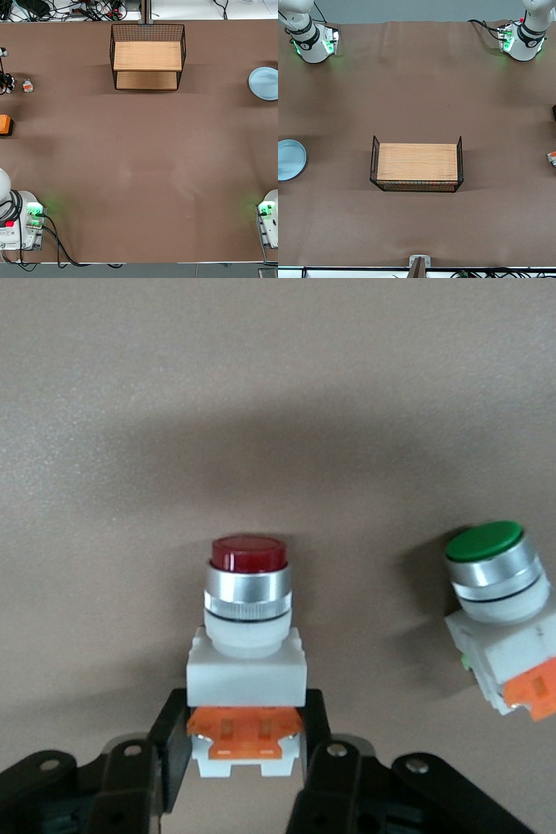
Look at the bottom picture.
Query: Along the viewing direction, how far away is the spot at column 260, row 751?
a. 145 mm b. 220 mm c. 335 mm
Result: a
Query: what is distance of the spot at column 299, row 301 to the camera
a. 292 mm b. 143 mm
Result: b
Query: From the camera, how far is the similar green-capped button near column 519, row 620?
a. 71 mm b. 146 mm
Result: b
